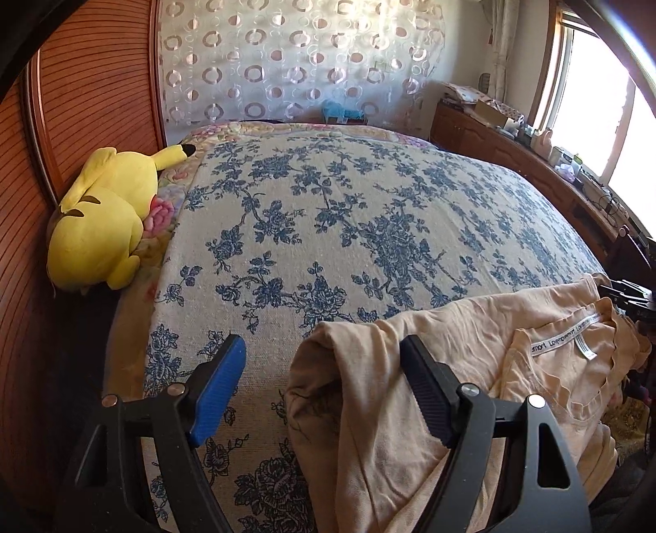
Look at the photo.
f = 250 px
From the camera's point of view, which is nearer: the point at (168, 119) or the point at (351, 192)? point at (351, 192)
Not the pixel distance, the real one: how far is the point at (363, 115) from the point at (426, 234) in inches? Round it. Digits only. 78
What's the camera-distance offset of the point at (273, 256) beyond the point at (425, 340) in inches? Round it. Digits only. 2
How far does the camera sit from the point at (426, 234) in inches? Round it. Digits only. 8
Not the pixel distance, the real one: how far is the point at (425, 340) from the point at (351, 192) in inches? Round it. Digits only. 6
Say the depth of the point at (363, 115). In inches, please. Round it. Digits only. 68
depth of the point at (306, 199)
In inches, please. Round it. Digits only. 9
